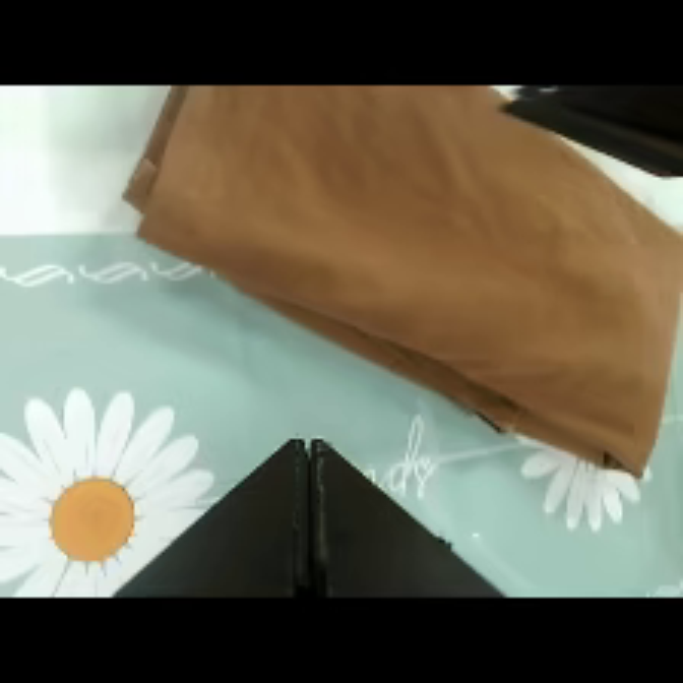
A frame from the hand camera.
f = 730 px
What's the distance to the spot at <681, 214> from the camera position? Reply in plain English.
The distance from the camera to the spot at <681, 214> is 20.7 inches.

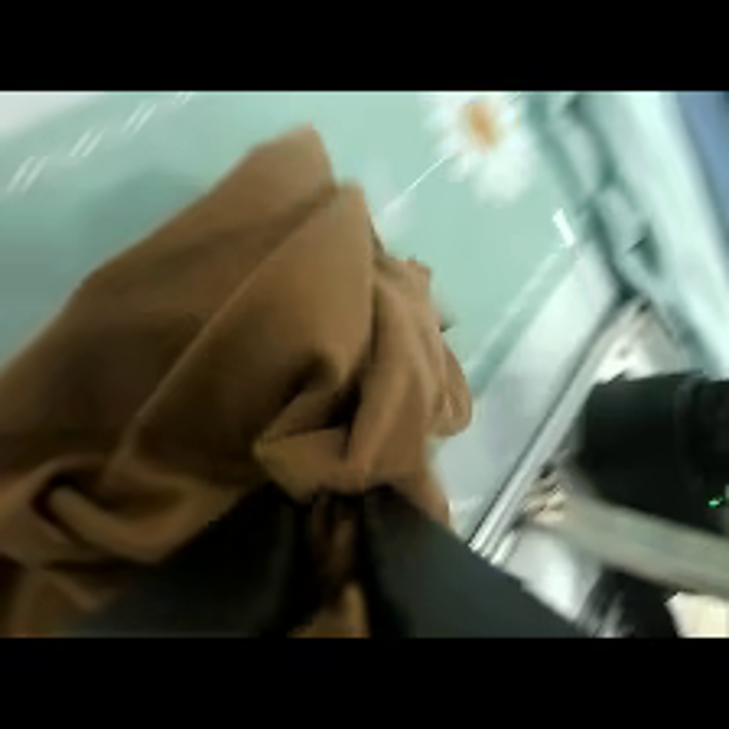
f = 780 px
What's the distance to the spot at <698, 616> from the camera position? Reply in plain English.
The distance from the camera to the spot at <698, 616> is 25.2 inches.

